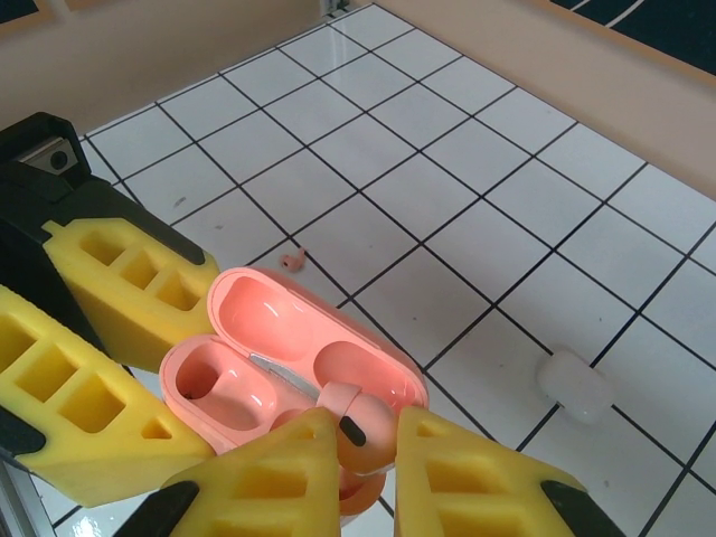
Where along the depth axis is point (359, 371), counting from the camera?
Answer:
Around 0.107 meters
Tell me how far into the scene point (358, 19) sits, measured from the camera.
Answer:
Around 0.711 meters
Find the distance between point (576, 368) and the camera.
Answer:
Around 0.381 meters
Tell me whether point (611, 178) is closer to the camera than point (397, 271). Return a boolean.
Answer:
False
